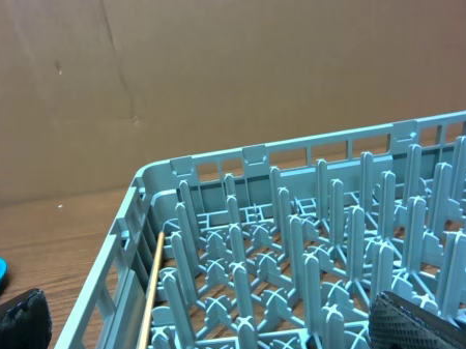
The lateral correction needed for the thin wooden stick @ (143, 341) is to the left.
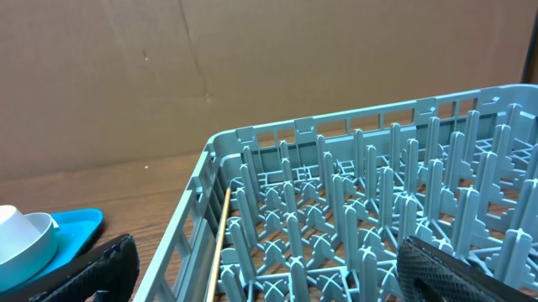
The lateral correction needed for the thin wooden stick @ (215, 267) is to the left.
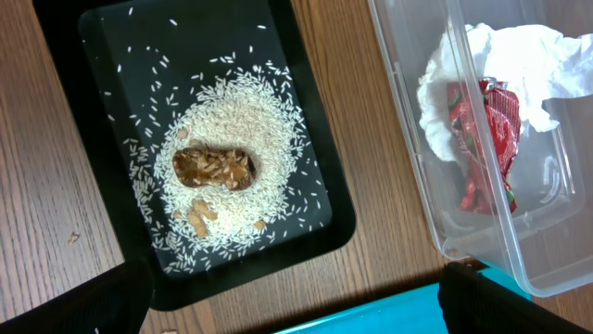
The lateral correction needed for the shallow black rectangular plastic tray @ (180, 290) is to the left.
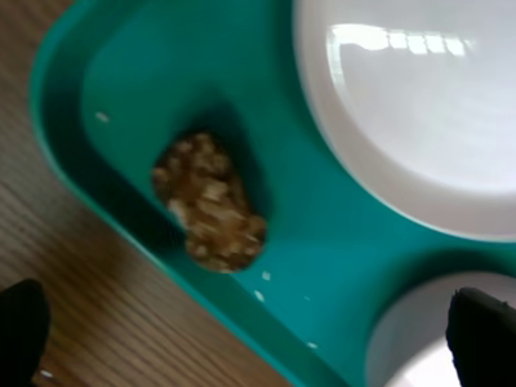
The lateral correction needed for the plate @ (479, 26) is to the right.
